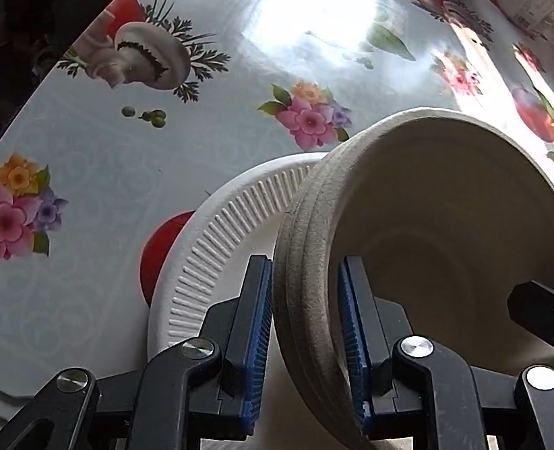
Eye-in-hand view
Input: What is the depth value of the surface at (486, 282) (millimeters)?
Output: Estimated at 177mm.
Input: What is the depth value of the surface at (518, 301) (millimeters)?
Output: Estimated at 147mm.
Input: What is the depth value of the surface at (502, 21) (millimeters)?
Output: Estimated at 438mm.
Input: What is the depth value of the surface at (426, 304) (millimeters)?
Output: Estimated at 179mm.
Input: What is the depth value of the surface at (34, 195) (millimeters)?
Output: Estimated at 179mm.
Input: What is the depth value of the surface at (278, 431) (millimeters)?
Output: Estimated at 152mm.
